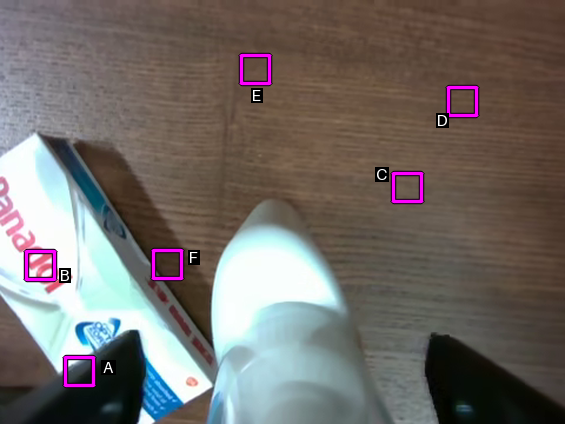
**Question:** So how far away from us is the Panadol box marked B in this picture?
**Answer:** approximately 145 millimeters

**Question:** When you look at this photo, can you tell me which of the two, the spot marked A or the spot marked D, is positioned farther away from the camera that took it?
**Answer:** the spot marked D

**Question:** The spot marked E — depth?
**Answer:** approximately 168 millimeters

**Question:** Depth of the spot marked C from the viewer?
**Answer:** approximately 175 millimeters

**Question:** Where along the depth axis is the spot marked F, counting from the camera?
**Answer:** approximately 175 millimeters

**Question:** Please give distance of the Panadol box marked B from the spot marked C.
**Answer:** approximately 155 millimeters

